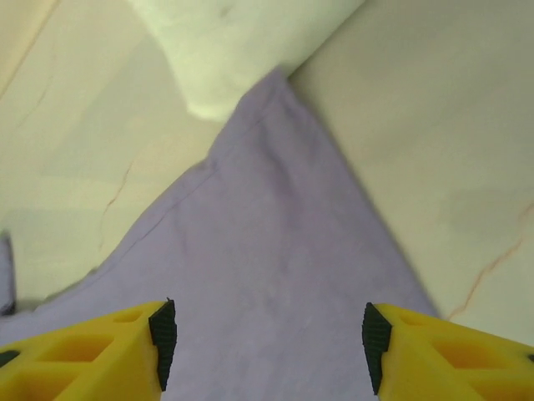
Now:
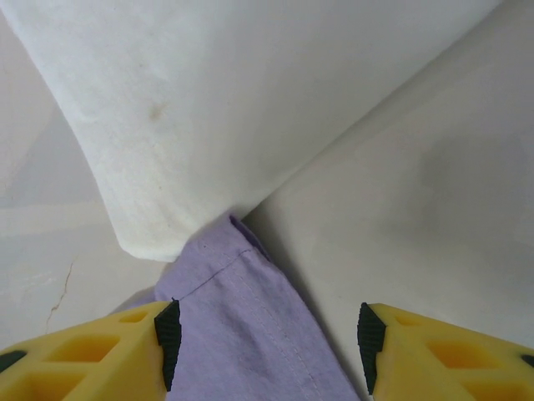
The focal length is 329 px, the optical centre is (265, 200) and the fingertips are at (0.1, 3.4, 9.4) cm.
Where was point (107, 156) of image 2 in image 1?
[183, 46]
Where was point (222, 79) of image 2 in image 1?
out of view
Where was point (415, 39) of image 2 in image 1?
out of view
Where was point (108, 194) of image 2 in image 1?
[182, 72]
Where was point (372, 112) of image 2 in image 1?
out of view
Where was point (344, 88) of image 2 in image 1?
out of view
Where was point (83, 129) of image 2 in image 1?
[166, 32]
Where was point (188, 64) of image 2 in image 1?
out of view
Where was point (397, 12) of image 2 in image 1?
out of view
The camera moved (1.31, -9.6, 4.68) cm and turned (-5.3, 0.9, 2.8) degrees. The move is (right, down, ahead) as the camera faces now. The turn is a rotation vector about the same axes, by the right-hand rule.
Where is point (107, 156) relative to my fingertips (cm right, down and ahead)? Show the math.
Match in image 1: (183, 46)
Lens distortion: small
Corrected for the turn = (183, 46) rotated by (5.3, -0.9, -2.8) degrees = (165, 11)
Parallax in y = 11 - 156 = -145 px
Pixels from centre = 11 - 200 = -189 px
Depth = (focal length * move down - pixels from centre * move ahead) / parallax = (329 * (-9.6) - (-189) * 4.68) / (-145) = (-3158.4 - (-884.52)) / (-145) = -2273.88 / (-145) = 15.7 cm
Right of the camera = (x - centre x) * depth / focal length = (107 - 265) * 15.7 / 329 = -7.5 cm
Down from the camera = (y - centre y) * depth / focal length = (156 - 200) * 15.7 / 329 = -2.1 cm
From the fingertips = (right, down, depth) - fingertips = (-7.5, -2.1, 15.7) - (0.1, 3.4, 9.4) = (-7.6, -5.5, 6.3) cm
Between the fingers? no
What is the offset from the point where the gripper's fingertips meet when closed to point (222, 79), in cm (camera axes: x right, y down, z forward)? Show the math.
Match in image 1: out of view, so can't triangulate
Depth: about 12.5 cm
Right of the camera = (x - centre x) * depth / focal length = (222 - 265) * 12.5 / 329 = -1.6 cm
Down from the camera = (y - centre y) * depth / focal length = (79 - 200) * 12.5 / 329 = -4.6 cm
From the fingertips = (right, down, depth) - fingertips = (-1.6, -4.6, 12.5) - (0.1, 3.4, 9.4) = (-1.7, -8.0, 3.1) cm
Between the fingers? no
